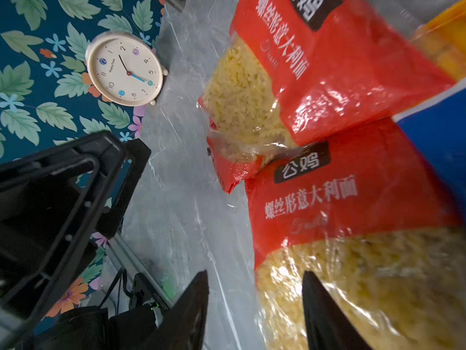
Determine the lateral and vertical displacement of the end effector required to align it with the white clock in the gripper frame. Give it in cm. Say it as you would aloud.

left: twenty-four centimetres, up: seven centimetres

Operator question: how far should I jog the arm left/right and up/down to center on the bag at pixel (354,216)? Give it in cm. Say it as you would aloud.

right: six centimetres, up: one centimetre

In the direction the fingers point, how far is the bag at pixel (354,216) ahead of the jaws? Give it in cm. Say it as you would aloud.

three centimetres

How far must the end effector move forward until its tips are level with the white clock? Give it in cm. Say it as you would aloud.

thirty-six centimetres

